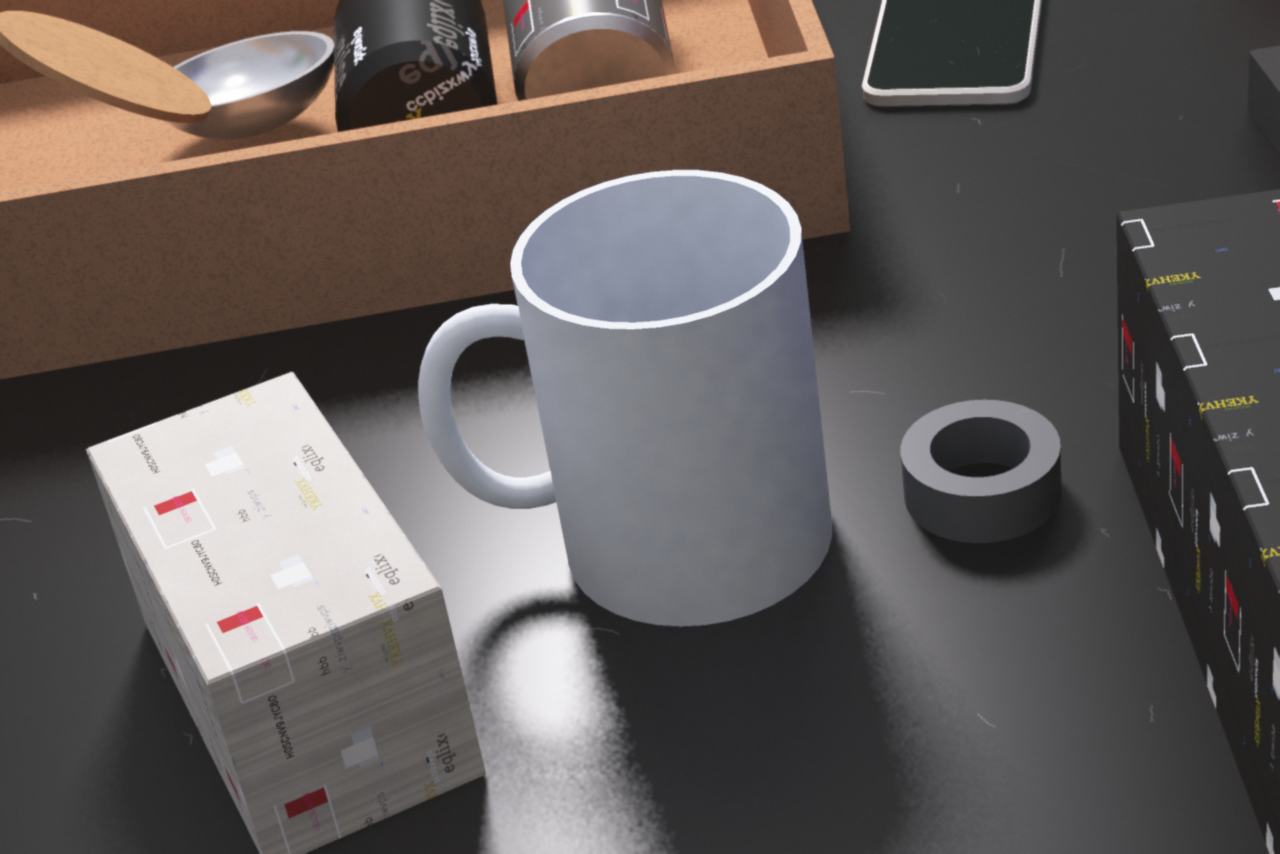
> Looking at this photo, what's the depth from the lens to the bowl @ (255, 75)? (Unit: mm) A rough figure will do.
1017
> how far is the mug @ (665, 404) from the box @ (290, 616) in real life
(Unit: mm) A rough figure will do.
124
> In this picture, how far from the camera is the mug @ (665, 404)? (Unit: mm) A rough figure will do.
668
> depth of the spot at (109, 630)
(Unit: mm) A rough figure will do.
755
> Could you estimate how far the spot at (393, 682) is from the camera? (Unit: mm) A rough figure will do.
644
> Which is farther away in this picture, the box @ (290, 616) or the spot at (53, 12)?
spot at (53, 12)
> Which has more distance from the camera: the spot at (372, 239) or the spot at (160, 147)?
spot at (160, 147)
